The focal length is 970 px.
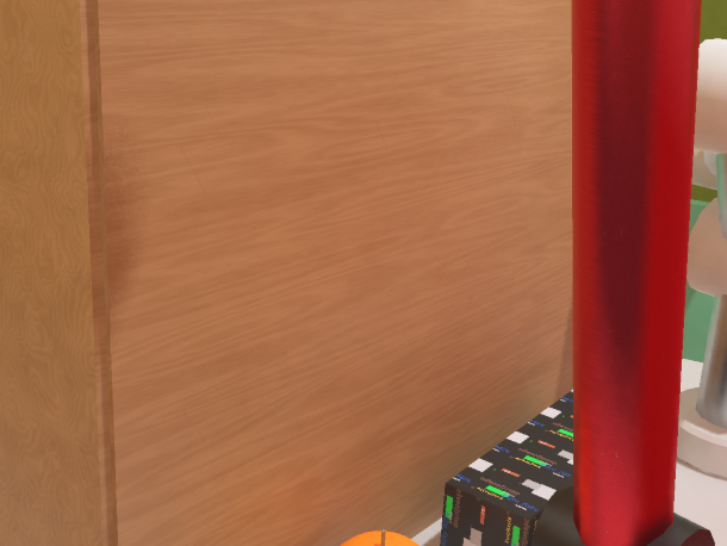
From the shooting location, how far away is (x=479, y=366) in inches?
28.28

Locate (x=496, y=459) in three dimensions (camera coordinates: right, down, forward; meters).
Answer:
(0.093, 0.131, 0.682)

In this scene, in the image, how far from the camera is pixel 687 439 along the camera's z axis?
812 millimetres

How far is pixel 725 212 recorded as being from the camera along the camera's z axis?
751mm

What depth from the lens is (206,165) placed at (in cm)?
46.9

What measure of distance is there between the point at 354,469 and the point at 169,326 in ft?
0.664

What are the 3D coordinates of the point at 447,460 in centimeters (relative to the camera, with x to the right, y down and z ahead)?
(6.2, 13.9, 71.8)

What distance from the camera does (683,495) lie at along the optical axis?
0.775 m

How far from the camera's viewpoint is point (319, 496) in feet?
1.999

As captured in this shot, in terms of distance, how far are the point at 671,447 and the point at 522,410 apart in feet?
1.018

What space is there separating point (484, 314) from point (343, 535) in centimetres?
18.5

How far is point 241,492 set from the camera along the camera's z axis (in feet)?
1.810

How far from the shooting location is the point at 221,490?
0.538 m

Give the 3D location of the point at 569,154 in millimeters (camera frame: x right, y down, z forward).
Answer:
(158, -91, 738)

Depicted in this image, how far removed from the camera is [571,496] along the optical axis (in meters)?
0.537
